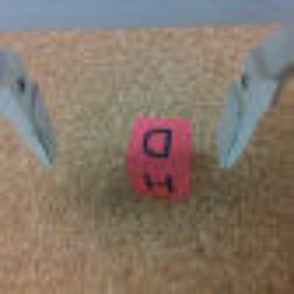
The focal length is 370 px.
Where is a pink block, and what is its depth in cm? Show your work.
Pixel: (159, 159)
Opposite edges: (155, 193), (162, 119)
Span in the image = √((162 − 155)² + (193 − 119)²) = 74 px
True span ≈ 4.4 cm
Distance = focal length × true span ÷ span in the image = 370 × 4.4 ÷ 74 = 22.0 cm
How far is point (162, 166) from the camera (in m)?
0.21
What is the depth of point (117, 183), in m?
0.24
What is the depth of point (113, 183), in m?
0.24
